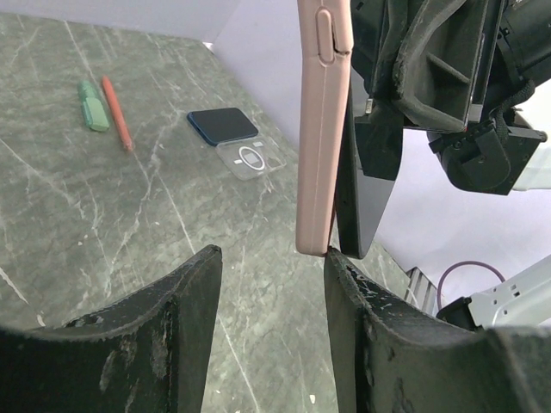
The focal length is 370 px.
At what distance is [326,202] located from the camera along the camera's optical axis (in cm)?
11.3

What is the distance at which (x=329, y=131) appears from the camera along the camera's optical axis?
0.101 metres

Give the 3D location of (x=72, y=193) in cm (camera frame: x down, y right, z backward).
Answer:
(-1.4, -21.3, -39.8)

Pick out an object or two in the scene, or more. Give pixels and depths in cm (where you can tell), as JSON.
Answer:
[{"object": "green marker", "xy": [93, 106], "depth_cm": 48.1}, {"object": "clear case", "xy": [248, 160]}, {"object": "orange pen", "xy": [116, 112], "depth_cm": 50.6}]

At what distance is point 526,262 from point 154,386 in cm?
83.3

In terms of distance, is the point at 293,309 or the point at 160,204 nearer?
the point at 160,204

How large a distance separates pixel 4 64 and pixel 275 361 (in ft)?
1.551

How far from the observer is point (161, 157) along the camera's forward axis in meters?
0.521

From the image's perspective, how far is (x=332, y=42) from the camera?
9.0cm

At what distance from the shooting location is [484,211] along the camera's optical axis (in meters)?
0.724

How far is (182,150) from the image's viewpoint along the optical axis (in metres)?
0.562

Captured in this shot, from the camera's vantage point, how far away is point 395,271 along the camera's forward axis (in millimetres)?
761

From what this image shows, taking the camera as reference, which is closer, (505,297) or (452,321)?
(505,297)

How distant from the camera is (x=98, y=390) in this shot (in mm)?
58

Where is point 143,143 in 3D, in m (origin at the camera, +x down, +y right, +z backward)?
(-0.086, -0.180, -0.514)

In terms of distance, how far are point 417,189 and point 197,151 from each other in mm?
464

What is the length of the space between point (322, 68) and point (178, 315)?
0.231ft

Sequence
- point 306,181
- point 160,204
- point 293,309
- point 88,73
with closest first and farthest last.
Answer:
point 306,181, point 160,204, point 293,309, point 88,73
